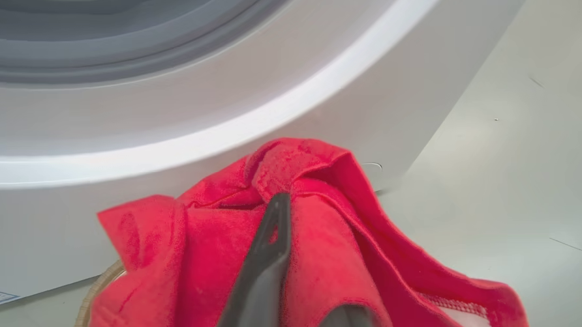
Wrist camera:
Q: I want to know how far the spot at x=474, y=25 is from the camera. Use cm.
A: I'd estimate 22.9 cm.
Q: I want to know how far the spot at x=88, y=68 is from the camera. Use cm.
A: I'd estimate 20.1 cm.
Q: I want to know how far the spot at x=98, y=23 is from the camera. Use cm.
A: I'd estimate 17.8 cm.
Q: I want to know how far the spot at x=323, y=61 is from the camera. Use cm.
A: I'd estimate 23.3 cm.
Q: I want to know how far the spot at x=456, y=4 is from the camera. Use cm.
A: I'd estimate 20.6 cm.
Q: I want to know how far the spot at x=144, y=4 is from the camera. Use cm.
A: I'd estimate 17.6 cm.
